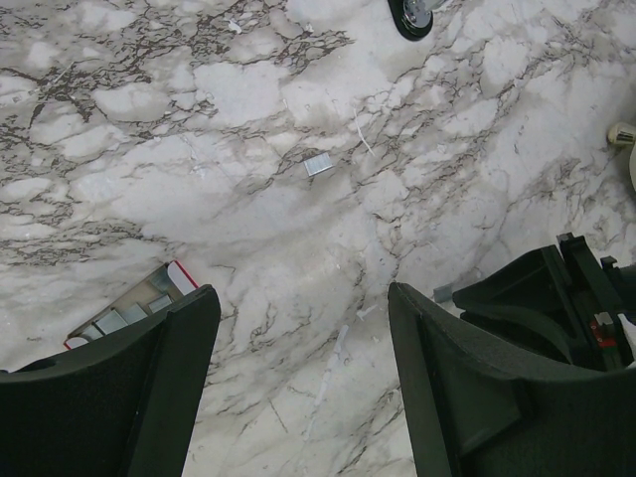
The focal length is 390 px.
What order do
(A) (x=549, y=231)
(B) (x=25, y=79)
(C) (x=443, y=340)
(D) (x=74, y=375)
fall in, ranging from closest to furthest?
(D) (x=74, y=375), (C) (x=443, y=340), (B) (x=25, y=79), (A) (x=549, y=231)

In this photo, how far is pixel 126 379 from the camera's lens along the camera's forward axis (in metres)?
0.078

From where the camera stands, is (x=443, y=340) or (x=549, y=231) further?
(x=549, y=231)

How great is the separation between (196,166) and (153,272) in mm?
71

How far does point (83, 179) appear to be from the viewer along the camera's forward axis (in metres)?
0.219

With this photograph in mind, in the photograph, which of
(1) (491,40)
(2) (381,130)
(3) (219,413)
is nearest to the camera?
(3) (219,413)

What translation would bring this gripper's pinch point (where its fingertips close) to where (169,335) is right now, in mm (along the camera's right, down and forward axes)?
(-32, 5, -50)

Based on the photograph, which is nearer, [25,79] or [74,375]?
[74,375]

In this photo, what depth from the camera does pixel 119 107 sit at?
0.226 metres

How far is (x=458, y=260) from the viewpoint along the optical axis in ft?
1.161

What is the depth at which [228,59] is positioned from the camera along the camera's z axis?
9.95 inches

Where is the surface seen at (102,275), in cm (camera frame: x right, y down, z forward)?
(-12.7, 1.9, 22.5)

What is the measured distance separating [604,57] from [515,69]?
162 mm

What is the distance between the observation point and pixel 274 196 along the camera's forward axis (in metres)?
0.271

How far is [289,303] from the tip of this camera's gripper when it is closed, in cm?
13.3

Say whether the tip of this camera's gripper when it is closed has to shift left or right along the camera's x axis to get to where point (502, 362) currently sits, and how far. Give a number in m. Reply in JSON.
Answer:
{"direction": "right", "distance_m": 0.042}

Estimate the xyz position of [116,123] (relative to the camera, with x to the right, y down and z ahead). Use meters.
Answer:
(-0.119, -0.070, 0.225)

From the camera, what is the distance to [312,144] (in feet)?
0.928

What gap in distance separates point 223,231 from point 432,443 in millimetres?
194

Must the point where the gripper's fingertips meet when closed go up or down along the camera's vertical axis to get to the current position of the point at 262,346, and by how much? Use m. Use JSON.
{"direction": "down", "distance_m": 0.053}

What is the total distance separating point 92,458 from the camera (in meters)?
0.068

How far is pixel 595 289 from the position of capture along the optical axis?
23.0cm

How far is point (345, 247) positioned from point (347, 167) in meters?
0.061

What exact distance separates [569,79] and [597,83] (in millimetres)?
53

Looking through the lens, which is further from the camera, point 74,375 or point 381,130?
point 381,130

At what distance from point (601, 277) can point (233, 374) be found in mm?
242

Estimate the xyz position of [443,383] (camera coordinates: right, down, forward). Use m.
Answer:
(0.027, 0.031, 0.087)
